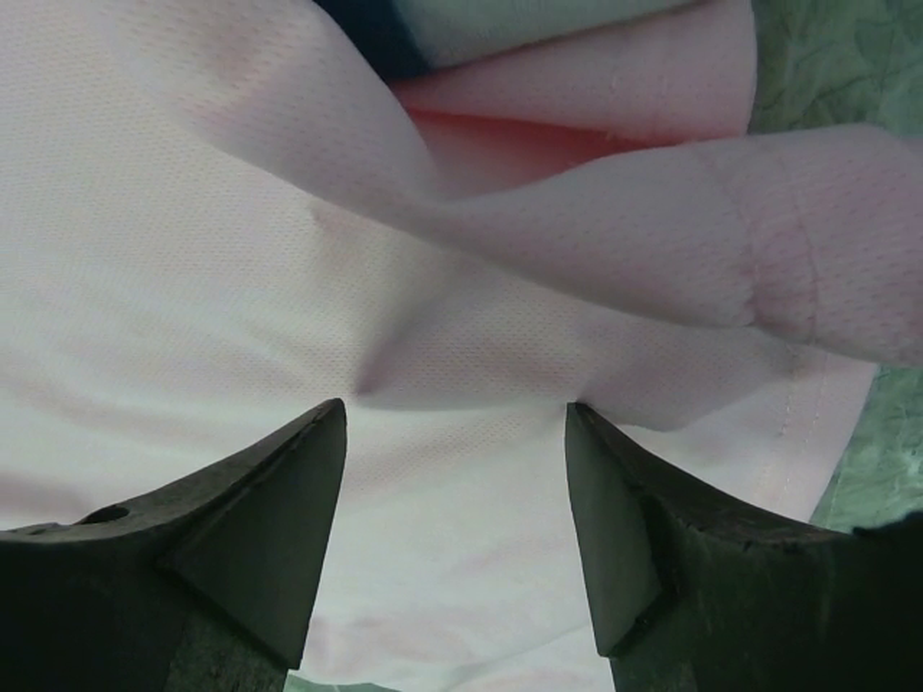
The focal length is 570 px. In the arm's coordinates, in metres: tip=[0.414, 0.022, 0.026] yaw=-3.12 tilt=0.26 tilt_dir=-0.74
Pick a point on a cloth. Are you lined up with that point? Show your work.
Cloth: at (453, 227)
Going straight down, the gripper lands at: (454, 406)
Offset right in the image: about 0.006 m
Offset up in the image: about 0.064 m
Image right, in the arm's axes = (cos(yaw), sin(yaw)) = (cos(-3.12), sin(-3.12)) = (-1.000, -0.022)
Image up, in the arm's axes = (-sin(yaw), cos(yaw)) = (0.022, -1.000)
Move = offset right * image right + offset up * image up = 0.006 * (-1.000, -0.022) + 0.064 * (0.022, -1.000) = (-0.005, -0.064) m
Goal = tip + move = (0.414, 0.022) + (-0.005, -0.064) = (0.409, -0.042) m
Distance to move = sqrt((-0.005)^2 + (-0.064)^2) = 0.064 m
Lined up (within 0.02 m)? 0.064 >= 0.02, so no
